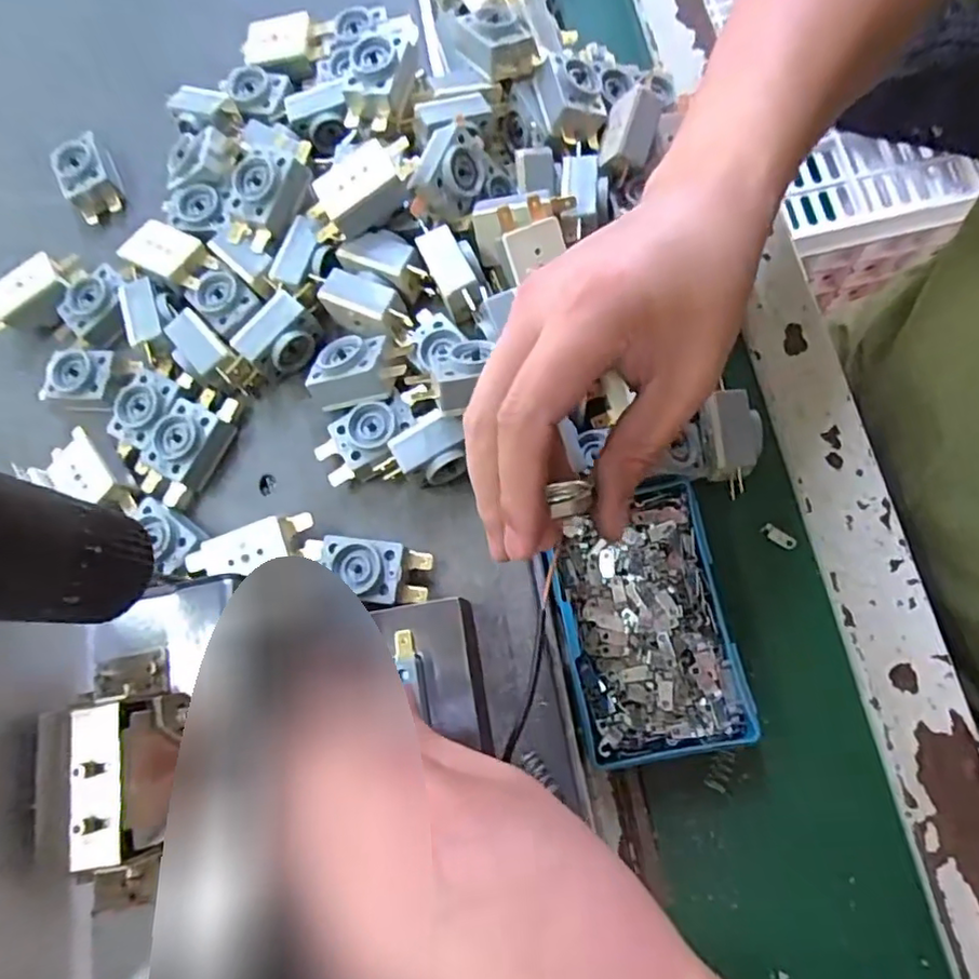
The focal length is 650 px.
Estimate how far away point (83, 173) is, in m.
0.360
